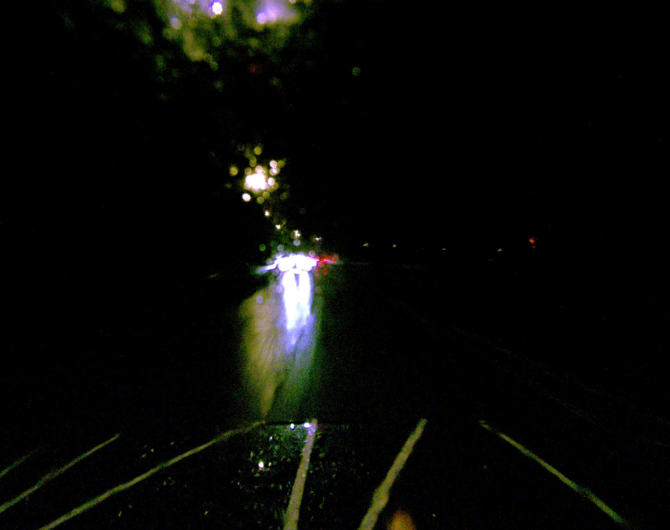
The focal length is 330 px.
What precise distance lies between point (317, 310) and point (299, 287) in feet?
24.2

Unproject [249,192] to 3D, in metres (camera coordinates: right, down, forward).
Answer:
(-3.60, -3.03, 13.42)

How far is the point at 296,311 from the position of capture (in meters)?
9.52

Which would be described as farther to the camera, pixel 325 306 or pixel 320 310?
pixel 325 306

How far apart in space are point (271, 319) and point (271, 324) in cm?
67

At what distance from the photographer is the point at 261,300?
12062mm

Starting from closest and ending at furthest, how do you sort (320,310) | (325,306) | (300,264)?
1. (320,310)
2. (325,306)
3. (300,264)

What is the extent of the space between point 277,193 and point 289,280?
18689 millimetres

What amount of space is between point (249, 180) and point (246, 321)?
6842 millimetres

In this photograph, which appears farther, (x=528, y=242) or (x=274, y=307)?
(x=528, y=242)

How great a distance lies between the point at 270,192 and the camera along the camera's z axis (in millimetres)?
35587

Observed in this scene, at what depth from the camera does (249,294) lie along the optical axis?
1288 centimetres

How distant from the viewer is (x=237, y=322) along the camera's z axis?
27.0 feet

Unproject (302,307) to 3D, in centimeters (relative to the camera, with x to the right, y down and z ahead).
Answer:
(-103, 134, 1025)

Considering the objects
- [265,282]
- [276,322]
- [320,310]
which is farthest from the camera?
[265,282]

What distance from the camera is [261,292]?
14.2 metres

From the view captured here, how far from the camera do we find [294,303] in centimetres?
1130

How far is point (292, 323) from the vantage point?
319 inches

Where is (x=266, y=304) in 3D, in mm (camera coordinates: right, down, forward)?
(-2375, 1357, 11271)

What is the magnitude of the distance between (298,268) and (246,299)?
20659 mm

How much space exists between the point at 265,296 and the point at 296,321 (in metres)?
5.36

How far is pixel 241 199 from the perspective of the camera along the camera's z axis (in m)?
12.9
